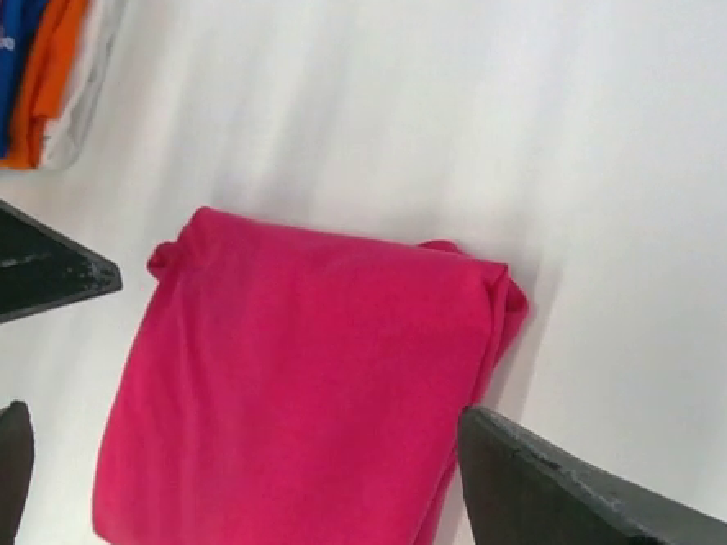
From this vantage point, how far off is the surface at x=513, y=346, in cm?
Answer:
The depth is 33.0 cm.
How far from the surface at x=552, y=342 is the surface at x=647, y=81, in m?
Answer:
I get 0.124 m.
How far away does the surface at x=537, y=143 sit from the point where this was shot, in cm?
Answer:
35.5 cm from the camera.
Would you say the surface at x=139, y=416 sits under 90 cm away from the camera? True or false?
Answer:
true
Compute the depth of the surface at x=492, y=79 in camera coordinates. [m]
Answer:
It's about 0.380 m away.
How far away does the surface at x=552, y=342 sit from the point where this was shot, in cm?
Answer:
The surface at x=552, y=342 sits about 32.2 cm away.
